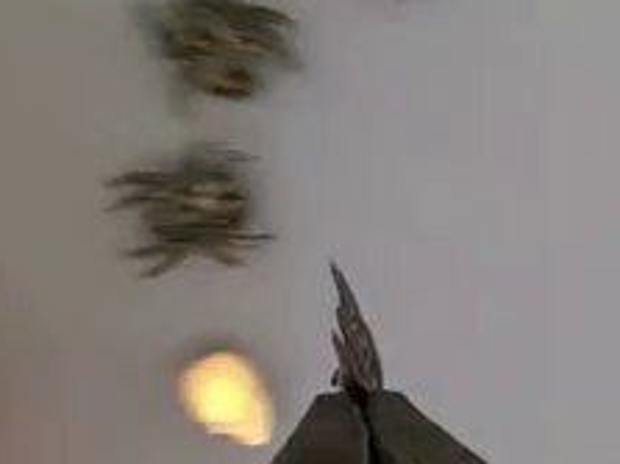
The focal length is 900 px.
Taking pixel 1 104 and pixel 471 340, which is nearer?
pixel 1 104

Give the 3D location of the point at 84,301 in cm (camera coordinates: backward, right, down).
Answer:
(-19.6, -5.0, 1.5)

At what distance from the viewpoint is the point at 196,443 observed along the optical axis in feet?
0.68

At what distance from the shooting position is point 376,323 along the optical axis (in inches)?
7.98

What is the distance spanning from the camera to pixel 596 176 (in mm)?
196

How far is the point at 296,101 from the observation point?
0.19 meters

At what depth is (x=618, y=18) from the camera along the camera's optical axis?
0.19m

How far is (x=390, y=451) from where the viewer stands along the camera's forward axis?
85mm

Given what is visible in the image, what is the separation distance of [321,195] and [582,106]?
5.7cm

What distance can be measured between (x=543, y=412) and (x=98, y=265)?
10.9cm

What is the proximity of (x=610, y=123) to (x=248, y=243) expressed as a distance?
8.0 cm

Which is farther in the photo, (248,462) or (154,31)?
(248,462)

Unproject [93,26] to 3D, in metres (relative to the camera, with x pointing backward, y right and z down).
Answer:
(-0.178, -0.043, -0.040)

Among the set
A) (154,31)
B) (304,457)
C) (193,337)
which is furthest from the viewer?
(193,337)

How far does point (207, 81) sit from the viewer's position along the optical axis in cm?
17.9

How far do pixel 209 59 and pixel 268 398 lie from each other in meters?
0.08

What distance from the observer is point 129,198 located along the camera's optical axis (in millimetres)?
189

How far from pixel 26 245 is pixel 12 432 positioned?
46 millimetres

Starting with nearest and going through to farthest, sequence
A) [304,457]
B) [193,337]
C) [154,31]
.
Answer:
1. [304,457]
2. [154,31]
3. [193,337]

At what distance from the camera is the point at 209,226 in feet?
0.62

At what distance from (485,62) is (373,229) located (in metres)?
0.04

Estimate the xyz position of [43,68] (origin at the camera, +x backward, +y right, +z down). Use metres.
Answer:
(-0.180, -0.053, -0.032)

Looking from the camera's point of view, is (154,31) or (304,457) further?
(154,31)
